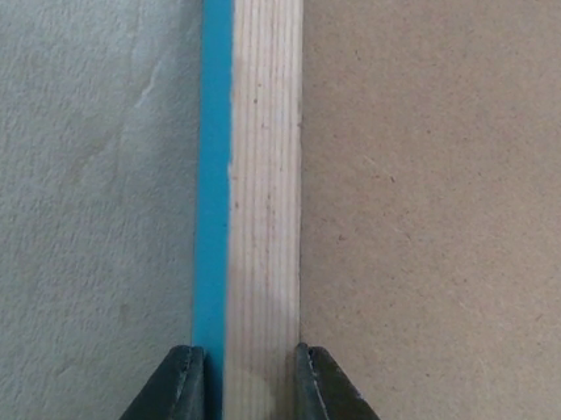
Quick one: depth of the surface at (49,274) in cm? Use a full sentence.
The camera sees the surface at (49,274) at a depth of 9.2 cm.
I need to know: is the surface at (289,124) nearer the camera than the surface at (457,162) is? Write 1 for yes and 0 for no.
1
how far away is the surface at (422,12) from the camera in this shot
(in cm) Use a full sentence.
The distance between the lens and the surface at (422,12) is 13.2 cm.
I'd like the distance from the camera to the surface at (449,221). (in cm) Use a full sentence.
Measured from the camera, the surface at (449,221) is 13.1 cm away.
Depth estimate for the surface at (160,25), please. (in cm) Use a full sentence.
The camera's distance to the surface at (160,25) comes out to 10.4 cm.
does the camera sit more than 18 cm from the surface at (128,322)
Write 1 for yes and 0 for no.
0
Estimate, in the real 3D scene, the distance from the surface at (422,12) to the surface at (49,274). (in cm) Use a full sentence.
The surface at (49,274) lies at a distance from the surface at (422,12) of about 10.8 cm.
